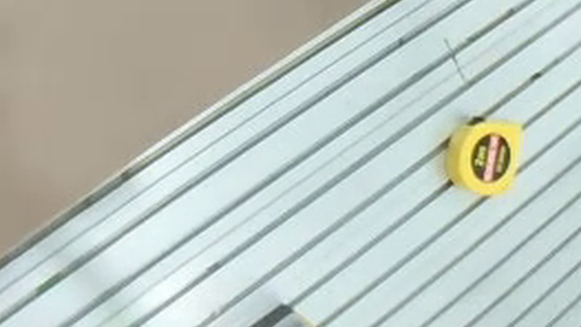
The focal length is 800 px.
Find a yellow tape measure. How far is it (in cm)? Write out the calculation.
Location: (484, 153)
Endpoints: (483, 120), (483, 195)
Size in pixels = 195 - 120 = 75 px
True size ~ 5.9 cm
Distance = focal length * true size / size in pixels = 800 * 5.9 / 75 = 62.9 cm
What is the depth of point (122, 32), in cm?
36.8
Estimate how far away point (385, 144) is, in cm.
60.4
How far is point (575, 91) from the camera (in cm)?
68.0
